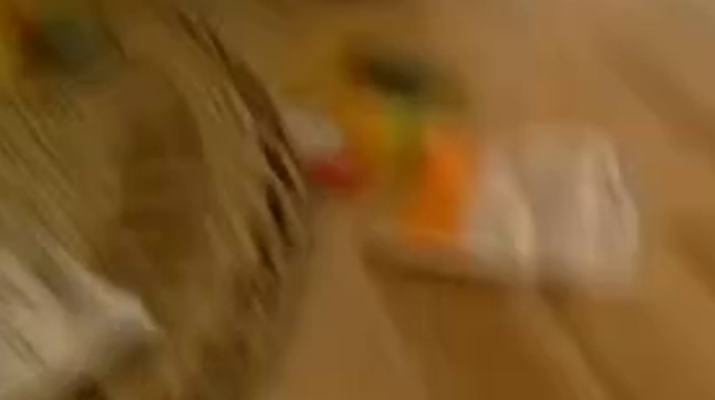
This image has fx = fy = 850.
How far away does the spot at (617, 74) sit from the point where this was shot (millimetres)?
Somewhere near 320 millimetres.

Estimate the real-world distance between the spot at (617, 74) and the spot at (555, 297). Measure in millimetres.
It's about 115 millimetres.

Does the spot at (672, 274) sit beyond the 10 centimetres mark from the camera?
Yes

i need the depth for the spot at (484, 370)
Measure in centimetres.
Somewhere near 22.8 centimetres.

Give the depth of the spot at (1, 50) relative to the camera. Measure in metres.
Roughly 0.357 metres from the viewpoint.

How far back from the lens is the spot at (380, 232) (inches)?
It's about 10.6 inches away.

